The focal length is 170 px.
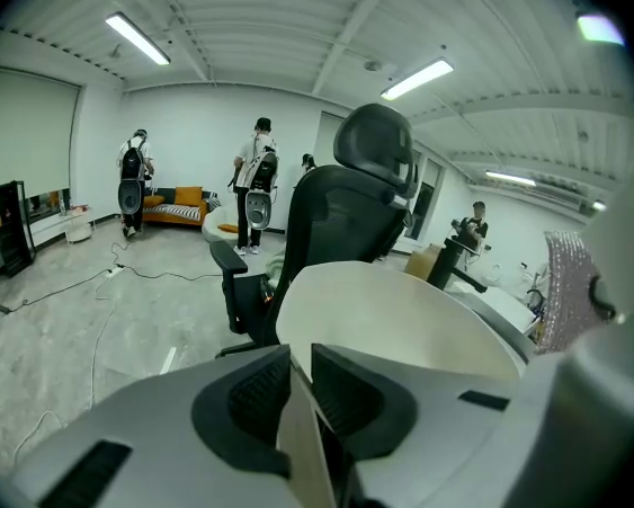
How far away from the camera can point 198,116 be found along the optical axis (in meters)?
2.20

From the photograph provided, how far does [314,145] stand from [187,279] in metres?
3.09

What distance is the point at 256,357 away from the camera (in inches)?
3.06

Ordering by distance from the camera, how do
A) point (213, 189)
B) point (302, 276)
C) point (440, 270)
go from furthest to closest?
point (213, 189)
point (440, 270)
point (302, 276)

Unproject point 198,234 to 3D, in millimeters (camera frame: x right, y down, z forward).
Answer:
(-1876, -325, 2334)

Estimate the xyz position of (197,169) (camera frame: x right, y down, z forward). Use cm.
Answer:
(-219.7, -162.5, 256.5)

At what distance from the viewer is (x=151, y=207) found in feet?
6.71

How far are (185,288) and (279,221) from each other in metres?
2.34

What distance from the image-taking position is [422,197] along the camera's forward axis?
406.2 cm

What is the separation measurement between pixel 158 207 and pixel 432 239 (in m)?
6.35

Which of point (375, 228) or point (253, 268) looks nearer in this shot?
point (375, 228)

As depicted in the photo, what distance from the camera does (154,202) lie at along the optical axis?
2092mm

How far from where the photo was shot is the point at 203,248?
2007 mm

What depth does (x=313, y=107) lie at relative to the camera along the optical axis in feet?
8.81

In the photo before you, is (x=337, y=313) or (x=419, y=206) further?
(x=419, y=206)

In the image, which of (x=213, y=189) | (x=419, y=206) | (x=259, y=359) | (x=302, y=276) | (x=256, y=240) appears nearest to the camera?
(x=259, y=359)

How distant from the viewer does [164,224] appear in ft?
7.72

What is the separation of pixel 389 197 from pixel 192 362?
3.989 feet

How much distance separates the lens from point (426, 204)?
4.16m

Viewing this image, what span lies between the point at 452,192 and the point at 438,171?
0.70 metres

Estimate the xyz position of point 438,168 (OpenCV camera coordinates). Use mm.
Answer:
(3253, -2278, 3807)

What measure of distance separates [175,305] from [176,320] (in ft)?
0.55

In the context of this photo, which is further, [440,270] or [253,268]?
[253,268]
